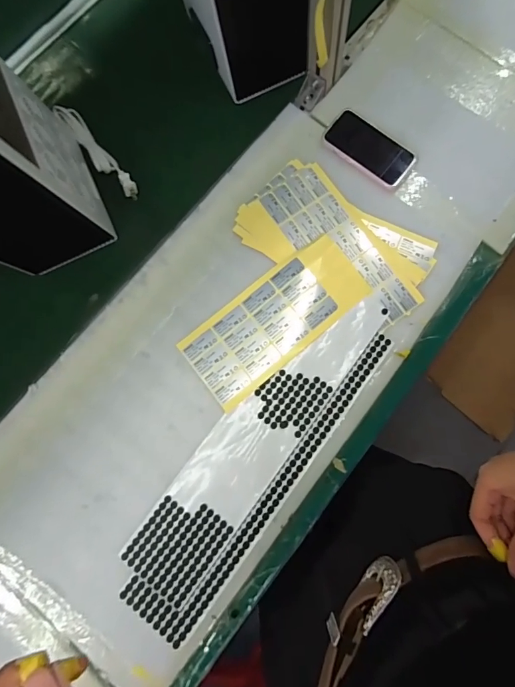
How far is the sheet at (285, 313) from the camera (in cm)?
60.4
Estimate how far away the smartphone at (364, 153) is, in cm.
66.9
